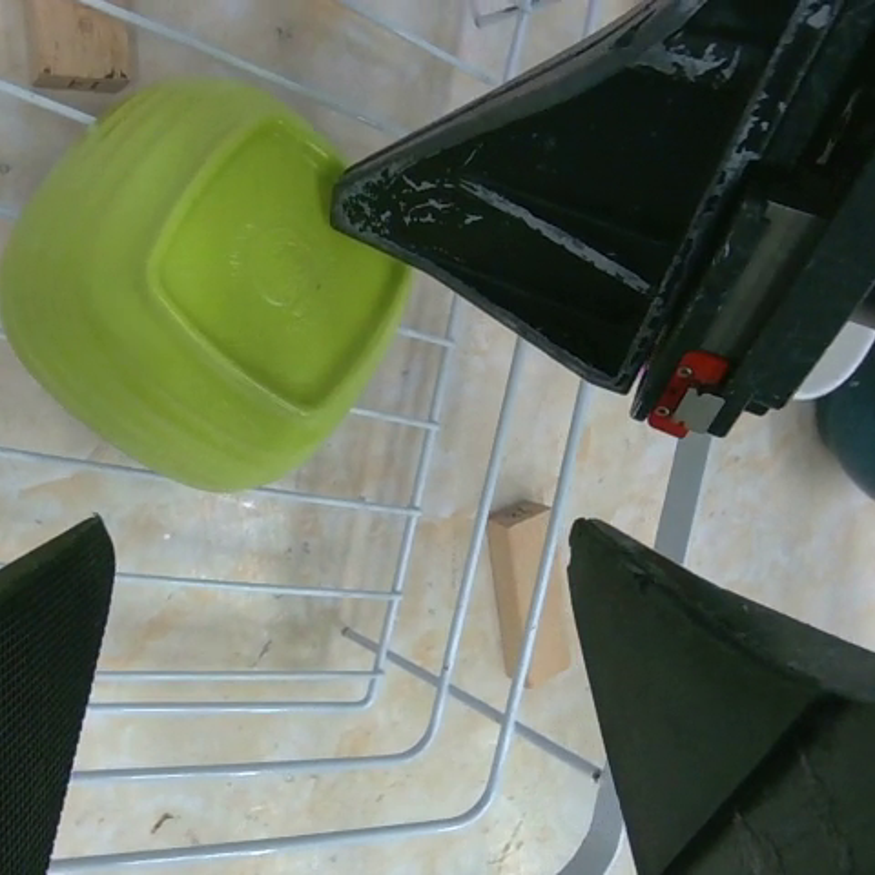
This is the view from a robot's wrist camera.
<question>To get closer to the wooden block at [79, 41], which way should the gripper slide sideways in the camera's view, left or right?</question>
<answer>left</answer>
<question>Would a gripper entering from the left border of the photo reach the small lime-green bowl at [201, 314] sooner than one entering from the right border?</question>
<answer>yes</answer>
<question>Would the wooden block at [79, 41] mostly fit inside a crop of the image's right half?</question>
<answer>no</answer>
